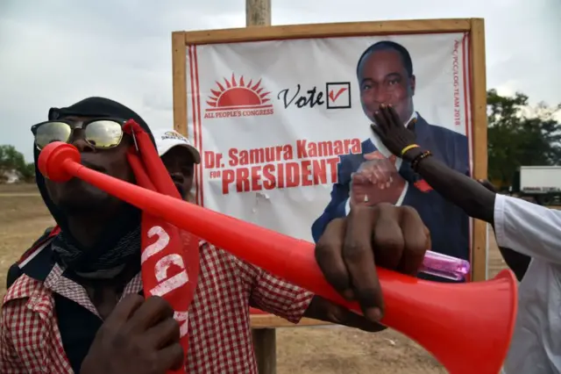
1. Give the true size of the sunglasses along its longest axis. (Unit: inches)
5.6
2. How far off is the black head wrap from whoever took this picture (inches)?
42.7
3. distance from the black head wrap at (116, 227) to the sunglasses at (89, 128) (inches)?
6.4
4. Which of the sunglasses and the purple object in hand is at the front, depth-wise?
purple object in hand
